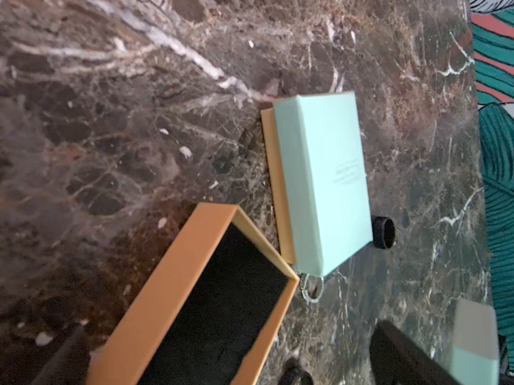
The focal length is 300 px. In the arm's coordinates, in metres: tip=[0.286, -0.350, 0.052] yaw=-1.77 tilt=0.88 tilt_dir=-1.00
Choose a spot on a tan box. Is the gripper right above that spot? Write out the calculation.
Tan box: pixel (118, 365)
Where the gripper would land: (200, 323)
Offset right in the image: about -0.026 m
Offset up in the image: about -0.007 m
Image right, in the arm's axes = (cos(yaw), sin(yaw)) = (cos(-1.77), sin(-1.77)) = (-0.198, -0.980)
Image up, in the arm's axes = (-sin(yaw), cos(yaw)) = (0.980, -0.198)
Move = offset right * image right + offset up * image up = -0.026 * (-0.198, -0.980) + (-0.007) * (0.980, -0.198) = (-0.002, 0.027) m
Target = tip + move = (0.286, -0.350) + (-0.002, 0.027) = (0.284, -0.323) m
Length of the move = sqrt((-0.002)^2 + 0.027^2) = 0.027 m
Lined up (within 0.02 m)? 0.027 >= 0.02, so no
